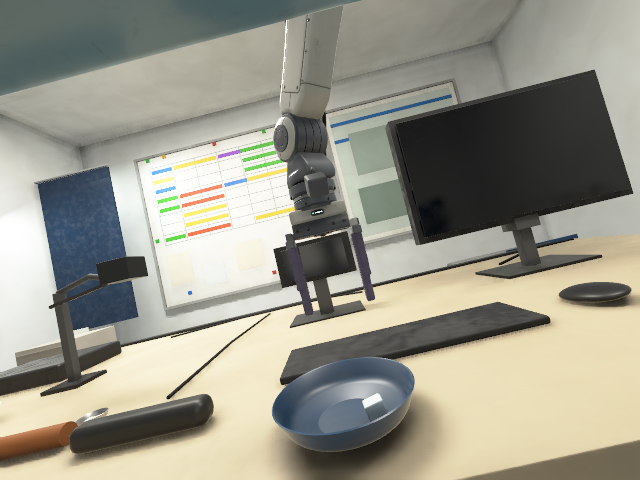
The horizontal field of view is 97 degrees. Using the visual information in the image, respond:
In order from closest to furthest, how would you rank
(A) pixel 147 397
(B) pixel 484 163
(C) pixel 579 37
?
1. (A) pixel 147 397
2. (B) pixel 484 163
3. (C) pixel 579 37

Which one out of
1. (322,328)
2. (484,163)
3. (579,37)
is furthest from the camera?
(579,37)

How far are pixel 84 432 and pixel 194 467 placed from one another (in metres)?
0.28

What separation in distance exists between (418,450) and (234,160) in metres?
3.41

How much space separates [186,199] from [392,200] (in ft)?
7.83

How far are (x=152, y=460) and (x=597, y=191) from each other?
166.4 centimetres

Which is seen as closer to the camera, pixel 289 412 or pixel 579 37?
pixel 289 412

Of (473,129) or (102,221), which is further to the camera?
(102,221)

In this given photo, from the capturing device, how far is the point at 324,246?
1.24m

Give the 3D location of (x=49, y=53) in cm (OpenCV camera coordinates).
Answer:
(-10.7, -7.4, 11.2)

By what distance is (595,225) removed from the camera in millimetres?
2618

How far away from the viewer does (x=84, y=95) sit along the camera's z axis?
2.67 m

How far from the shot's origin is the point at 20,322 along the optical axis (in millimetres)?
2397

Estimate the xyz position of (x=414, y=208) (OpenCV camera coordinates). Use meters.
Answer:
(0.401, -0.134, 1.208)

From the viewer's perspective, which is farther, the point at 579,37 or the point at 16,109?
the point at 16,109

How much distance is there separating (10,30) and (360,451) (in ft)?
1.52

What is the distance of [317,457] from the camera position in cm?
37.3

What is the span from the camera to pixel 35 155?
2.89m

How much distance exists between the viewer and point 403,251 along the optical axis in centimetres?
325.1

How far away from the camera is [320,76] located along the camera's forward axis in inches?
14.76

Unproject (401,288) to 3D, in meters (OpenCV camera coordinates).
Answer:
(0.420, 0.250, 1.466)

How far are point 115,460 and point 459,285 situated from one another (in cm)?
119.6

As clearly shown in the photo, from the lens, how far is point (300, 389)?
1.652 feet
